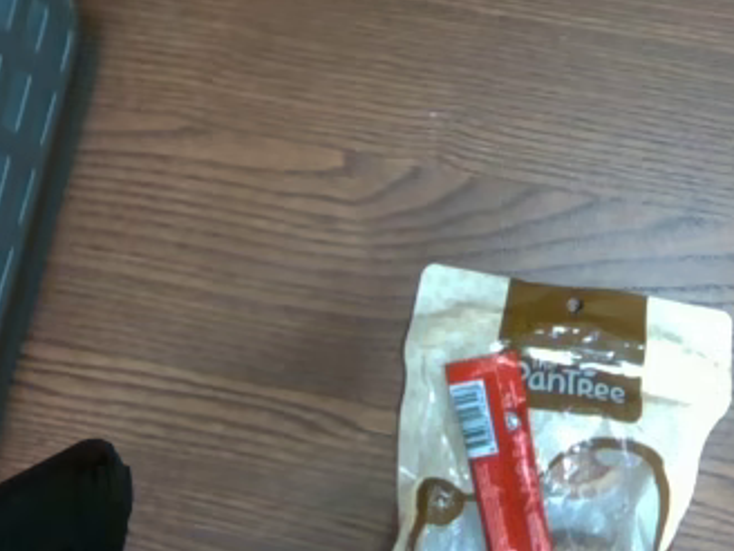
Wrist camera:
From where this photo was taken, how far away is point (325,536), in centimetres? Answer: Roughly 36.4 centimeters
Measure the straight-line distance from point (647,509) to point (491,303). I need it in centimetres. Answer: Roughly 12.0 centimeters
Estimate depth: point (647,509). I need it in centimetres. Answer: Roughly 32.3 centimeters
